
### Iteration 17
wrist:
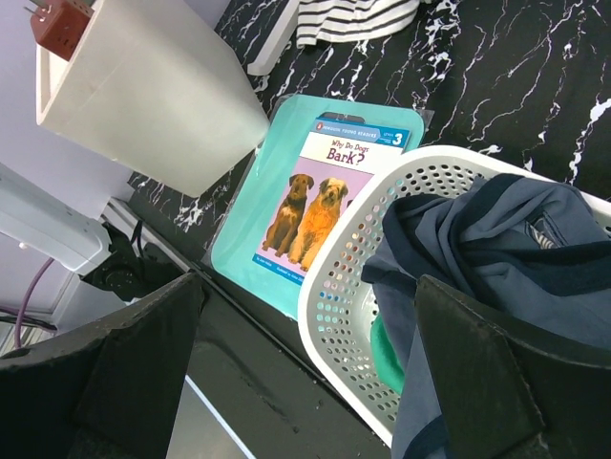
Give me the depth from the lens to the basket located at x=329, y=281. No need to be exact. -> It's about 39 cm away.
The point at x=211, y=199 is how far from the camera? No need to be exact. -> Somewhere near 63 cm.
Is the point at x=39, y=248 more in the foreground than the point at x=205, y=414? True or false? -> true

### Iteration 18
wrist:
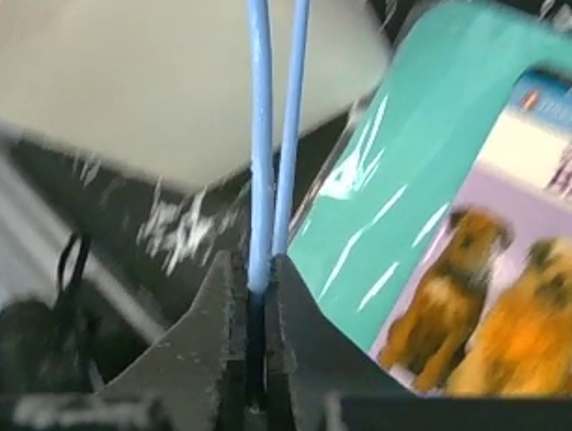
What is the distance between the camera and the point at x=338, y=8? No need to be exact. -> About 44 cm from the camera.
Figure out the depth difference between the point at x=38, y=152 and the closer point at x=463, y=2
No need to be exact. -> The point at x=38, y=152 is 18 cm farther back.
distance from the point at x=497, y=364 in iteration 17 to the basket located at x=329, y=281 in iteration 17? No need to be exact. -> Estimated: 31 cm.
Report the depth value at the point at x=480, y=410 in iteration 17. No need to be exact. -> Close to 9 cm.
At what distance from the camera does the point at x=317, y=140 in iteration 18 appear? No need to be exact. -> About 53 cm.
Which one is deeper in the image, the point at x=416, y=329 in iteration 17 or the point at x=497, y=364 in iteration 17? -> The point at x=416, y=329 in iteration 17 lies farther out.
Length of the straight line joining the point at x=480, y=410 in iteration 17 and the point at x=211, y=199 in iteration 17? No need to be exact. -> Around 59 cm.
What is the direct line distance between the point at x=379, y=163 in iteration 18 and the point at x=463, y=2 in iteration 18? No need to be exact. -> roughly 12 cm
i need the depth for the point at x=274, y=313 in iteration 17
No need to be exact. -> 50 cm or so.
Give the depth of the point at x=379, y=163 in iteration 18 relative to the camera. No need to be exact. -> Close to 50 cm.
